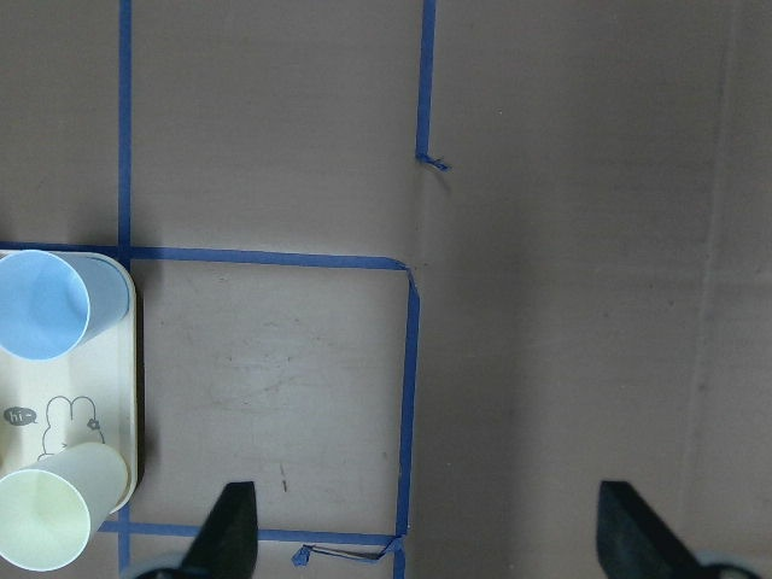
Taken left-right from the claw, the white plastic cup near (57, 499) is located 286 mm left.
Projected onto the approach axis, the distance from the fingertips to the white plastic cup near (57, 499) comes to 285 mm.
Relative to where the jaws point in the wrist view, the white plastic cup near (57, 499) is 145 mm down.
